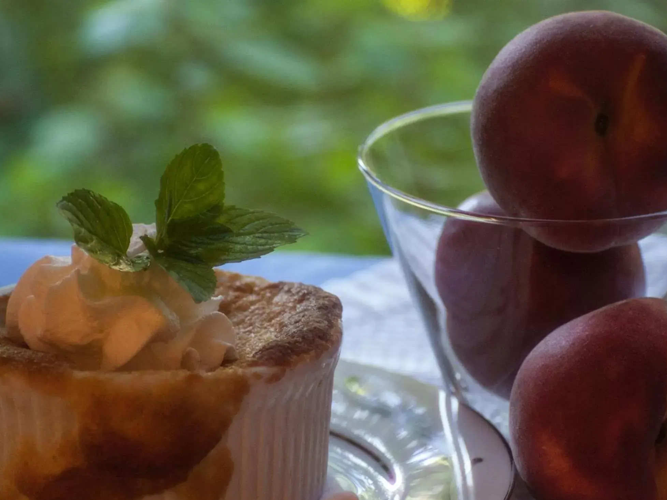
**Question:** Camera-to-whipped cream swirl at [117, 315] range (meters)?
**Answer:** 0.361 metres

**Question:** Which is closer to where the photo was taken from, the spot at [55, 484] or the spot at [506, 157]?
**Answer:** the spot at [55, 484]

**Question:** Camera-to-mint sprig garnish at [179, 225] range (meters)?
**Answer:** 0.373 metres

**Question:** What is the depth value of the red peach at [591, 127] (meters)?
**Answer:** 0.401 metres

